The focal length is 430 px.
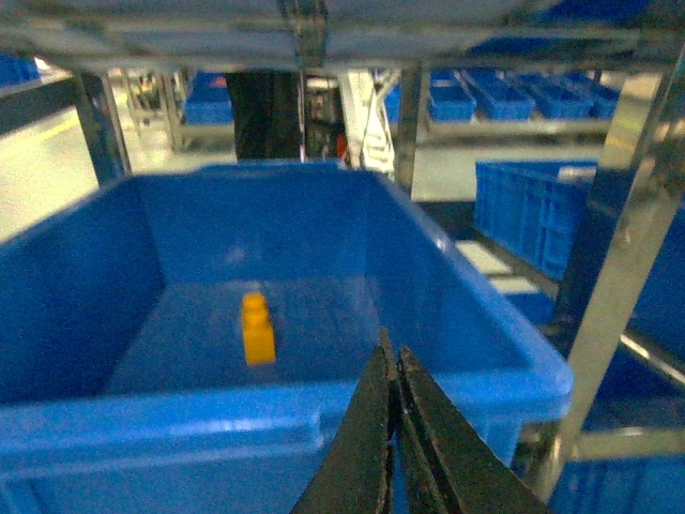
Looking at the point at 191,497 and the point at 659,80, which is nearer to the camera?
the point at 191,497

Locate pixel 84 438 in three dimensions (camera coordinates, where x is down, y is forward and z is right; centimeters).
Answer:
(6.3, 15.9, -9.8)

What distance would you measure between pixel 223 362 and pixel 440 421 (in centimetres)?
45.4

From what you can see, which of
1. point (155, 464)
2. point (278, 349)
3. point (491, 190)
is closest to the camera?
point (155, 464)

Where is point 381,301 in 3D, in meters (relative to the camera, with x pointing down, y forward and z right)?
(0.043, 0.549, 0.037)

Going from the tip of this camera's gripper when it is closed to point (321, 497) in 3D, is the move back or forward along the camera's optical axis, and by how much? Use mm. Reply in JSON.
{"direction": "back", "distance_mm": 39}

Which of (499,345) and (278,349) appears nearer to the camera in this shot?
(499,345)

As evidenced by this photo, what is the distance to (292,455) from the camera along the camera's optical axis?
0.182 metres

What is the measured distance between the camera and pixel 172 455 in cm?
16.5

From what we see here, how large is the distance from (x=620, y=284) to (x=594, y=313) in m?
0.030

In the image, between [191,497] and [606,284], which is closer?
[191,497]

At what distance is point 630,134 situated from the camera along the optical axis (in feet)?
0.950

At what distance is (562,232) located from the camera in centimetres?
68.3

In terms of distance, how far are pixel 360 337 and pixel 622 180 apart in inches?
12.98

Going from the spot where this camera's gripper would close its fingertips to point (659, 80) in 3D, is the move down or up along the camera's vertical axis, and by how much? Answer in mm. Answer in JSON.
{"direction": "up", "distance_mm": 140}

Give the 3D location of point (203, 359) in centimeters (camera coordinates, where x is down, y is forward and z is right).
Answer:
(10.5, 49.6, -16.9)

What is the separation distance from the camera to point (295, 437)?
166 mm

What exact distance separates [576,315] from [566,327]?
1.5 centimetres

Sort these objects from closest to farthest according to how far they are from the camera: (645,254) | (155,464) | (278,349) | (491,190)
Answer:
(155,464), (645,254), (278,349), (491,190)

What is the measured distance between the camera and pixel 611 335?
1.091 feet

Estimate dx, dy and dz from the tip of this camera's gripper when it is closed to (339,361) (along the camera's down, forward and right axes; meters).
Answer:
(0.084, 0.394, -0.022)

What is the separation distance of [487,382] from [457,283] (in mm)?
104

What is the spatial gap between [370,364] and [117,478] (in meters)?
0.150

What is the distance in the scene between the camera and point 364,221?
646 mm

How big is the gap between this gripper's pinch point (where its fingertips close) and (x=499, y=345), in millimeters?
147

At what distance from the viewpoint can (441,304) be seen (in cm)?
31.9

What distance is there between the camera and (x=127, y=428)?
161 mm
